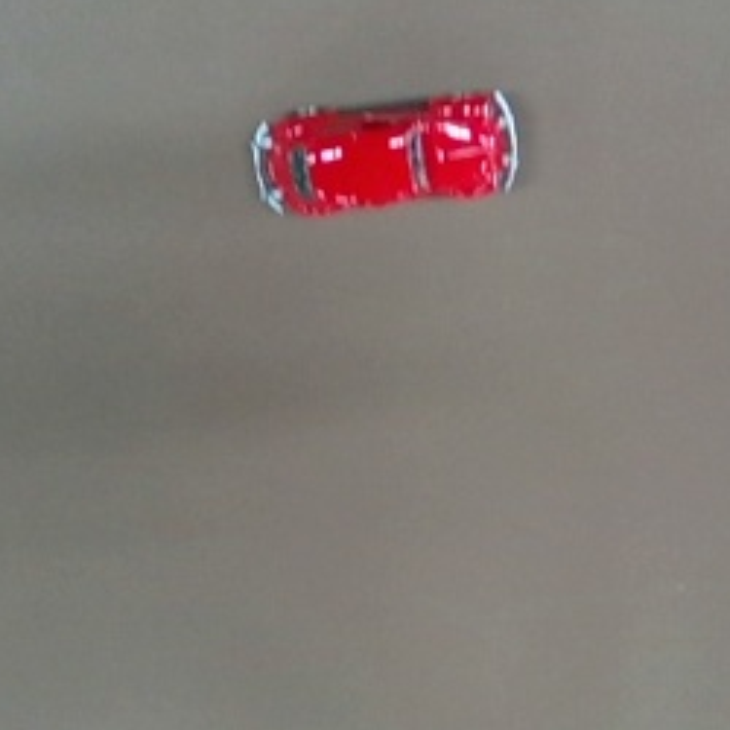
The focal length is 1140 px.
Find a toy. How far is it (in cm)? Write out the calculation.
Pixel: (389, 156)
Edge pixels: (256, 169), (517, 141)
Apparent span = sqrt((517 - 256)^2 + (169 - 141)^2) = 262 px
True span ≈ 11.8 cm
Distance from the camera = focal length * true span / apparent span = 1140 * 11.8 / 262 = 51.3 cm
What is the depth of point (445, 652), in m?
0.61
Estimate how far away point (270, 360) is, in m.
0.55
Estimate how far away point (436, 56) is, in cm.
50.1
